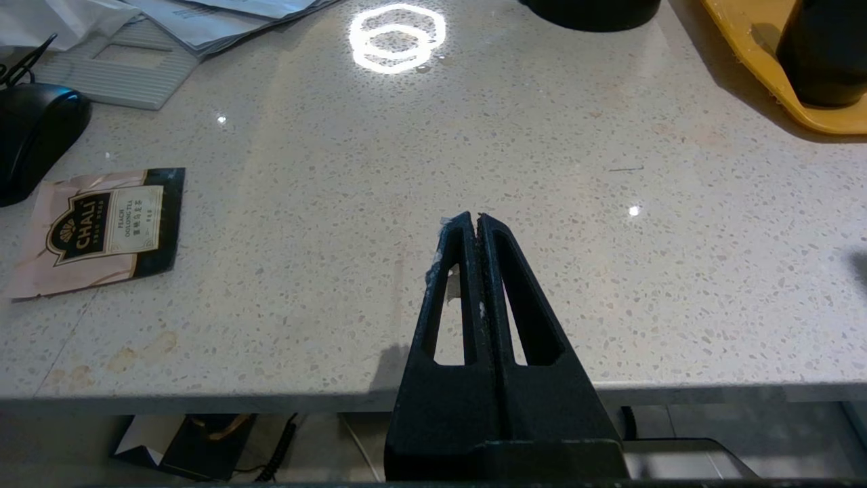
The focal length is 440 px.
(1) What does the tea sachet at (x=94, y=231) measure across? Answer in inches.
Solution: About 3.7 inches.
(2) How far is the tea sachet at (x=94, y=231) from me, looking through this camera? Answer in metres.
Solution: Looks like 0.285 metres.
